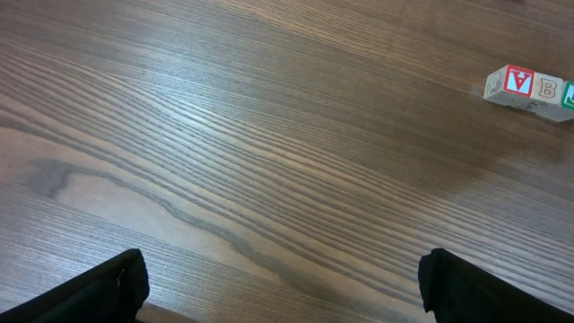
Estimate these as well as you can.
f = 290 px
Horizontally, the small pale wooden cube at (511, 81) is offset from the gripper to the right.
From where the picture was taken, the small pale wooden cube at (511, 81) is about 30 centimetres away.
